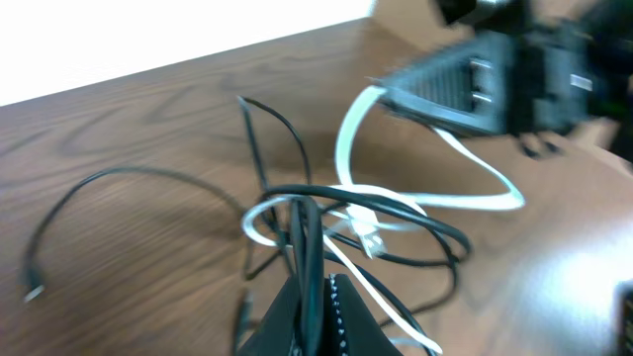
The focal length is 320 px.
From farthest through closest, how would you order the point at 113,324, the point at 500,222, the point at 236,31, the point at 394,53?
the point at 394,53 > the point at 236,31 > the point at 500,222 > the point at 113,324

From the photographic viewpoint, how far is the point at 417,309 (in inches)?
13.96

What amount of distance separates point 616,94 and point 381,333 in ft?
0.891

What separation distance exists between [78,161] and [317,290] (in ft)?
1.295

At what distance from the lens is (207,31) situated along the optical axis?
1.760 ft

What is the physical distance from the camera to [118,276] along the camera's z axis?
0.294 meters

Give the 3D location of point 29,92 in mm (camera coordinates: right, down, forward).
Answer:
(-360, -107, 396)

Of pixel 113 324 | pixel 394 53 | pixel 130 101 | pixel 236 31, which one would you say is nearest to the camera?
pixel 113 324

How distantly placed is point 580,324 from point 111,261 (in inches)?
21.41

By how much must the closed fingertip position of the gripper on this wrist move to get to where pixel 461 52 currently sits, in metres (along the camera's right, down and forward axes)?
(0.088, -0.111, 0.100)

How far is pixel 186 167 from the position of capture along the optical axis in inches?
15.60

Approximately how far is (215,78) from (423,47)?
0.573 meters

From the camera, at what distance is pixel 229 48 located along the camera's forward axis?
599 mm

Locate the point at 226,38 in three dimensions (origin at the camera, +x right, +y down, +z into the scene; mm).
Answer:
(-165, -253, 576)

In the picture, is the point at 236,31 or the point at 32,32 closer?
the point at 32,32

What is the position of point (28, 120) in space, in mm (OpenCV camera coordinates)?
(-346, -69, 379)

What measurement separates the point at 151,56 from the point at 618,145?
22.13 inches

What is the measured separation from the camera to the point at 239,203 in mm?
383

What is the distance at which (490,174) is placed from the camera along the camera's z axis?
0.562 metres

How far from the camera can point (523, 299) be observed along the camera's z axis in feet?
1.320

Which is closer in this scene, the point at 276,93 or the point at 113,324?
the point at 113,324

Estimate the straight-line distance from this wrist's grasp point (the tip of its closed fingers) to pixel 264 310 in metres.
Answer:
0.240

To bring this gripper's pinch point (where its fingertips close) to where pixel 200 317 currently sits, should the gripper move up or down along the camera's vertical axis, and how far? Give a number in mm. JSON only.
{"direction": "down", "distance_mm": 93}

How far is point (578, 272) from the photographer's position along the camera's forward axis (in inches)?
18.14

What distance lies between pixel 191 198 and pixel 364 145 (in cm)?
27.7

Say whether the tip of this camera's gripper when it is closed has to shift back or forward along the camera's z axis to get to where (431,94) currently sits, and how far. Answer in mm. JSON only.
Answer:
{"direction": "forward", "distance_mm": 101}

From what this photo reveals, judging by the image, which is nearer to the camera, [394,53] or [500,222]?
[500,222]
